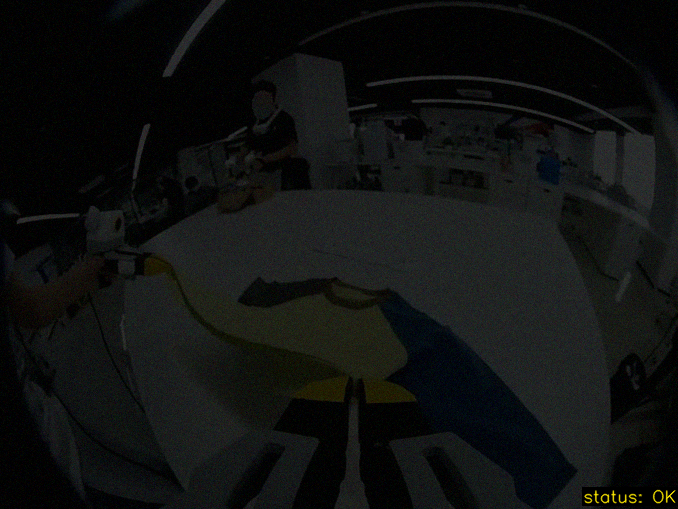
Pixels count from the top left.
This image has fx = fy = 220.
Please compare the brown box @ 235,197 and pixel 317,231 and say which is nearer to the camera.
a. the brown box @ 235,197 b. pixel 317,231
b.

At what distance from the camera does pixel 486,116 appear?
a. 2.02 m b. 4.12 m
b.

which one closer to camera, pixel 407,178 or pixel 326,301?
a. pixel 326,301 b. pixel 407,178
a.

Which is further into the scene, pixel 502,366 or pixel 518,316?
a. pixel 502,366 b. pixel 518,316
b.

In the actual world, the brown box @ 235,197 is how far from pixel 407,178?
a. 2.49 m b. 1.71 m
b.

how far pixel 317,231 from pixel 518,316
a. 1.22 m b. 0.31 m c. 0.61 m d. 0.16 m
c.

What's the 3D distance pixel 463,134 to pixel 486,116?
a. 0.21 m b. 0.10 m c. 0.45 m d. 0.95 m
d.

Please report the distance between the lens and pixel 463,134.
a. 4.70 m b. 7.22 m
a.

